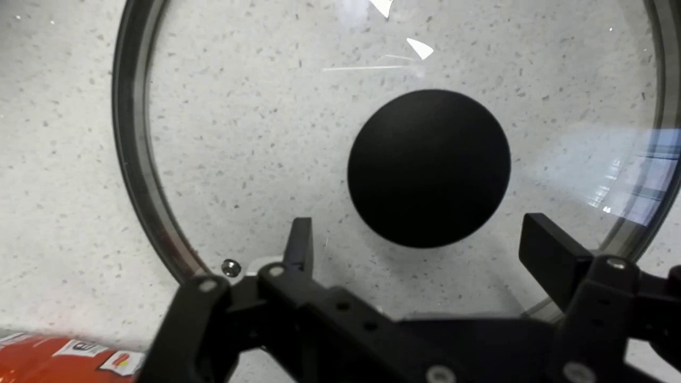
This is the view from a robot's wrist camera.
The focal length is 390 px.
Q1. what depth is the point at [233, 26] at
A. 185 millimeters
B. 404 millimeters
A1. A. 185 millimeters

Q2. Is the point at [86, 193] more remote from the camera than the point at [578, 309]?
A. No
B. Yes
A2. B. Yes

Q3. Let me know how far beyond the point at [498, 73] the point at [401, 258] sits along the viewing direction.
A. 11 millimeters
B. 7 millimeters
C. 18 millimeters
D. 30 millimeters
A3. D. 30 millimeters

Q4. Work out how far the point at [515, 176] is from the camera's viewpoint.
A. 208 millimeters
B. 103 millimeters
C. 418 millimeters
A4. A. 208 millimeters

